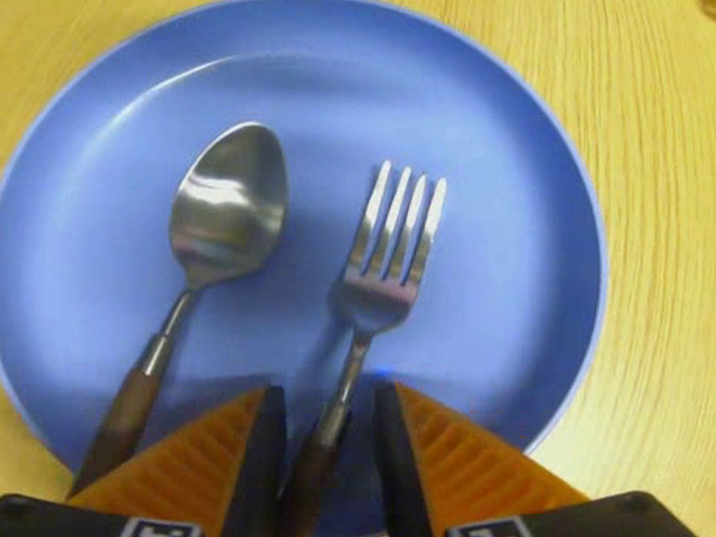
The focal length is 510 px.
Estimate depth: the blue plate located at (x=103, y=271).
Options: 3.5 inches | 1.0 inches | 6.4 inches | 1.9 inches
6.4 inches

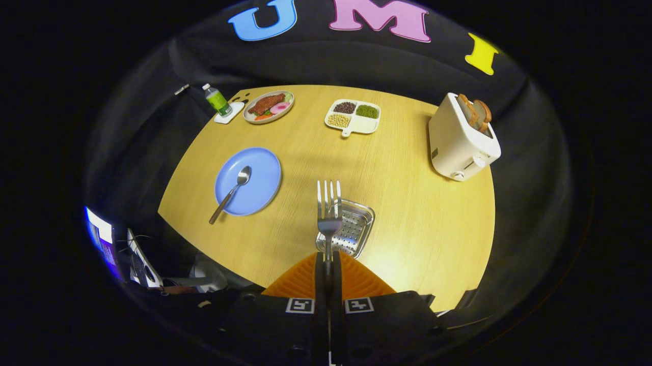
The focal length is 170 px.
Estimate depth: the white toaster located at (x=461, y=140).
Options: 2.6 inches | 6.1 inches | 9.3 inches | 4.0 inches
9.3 inches

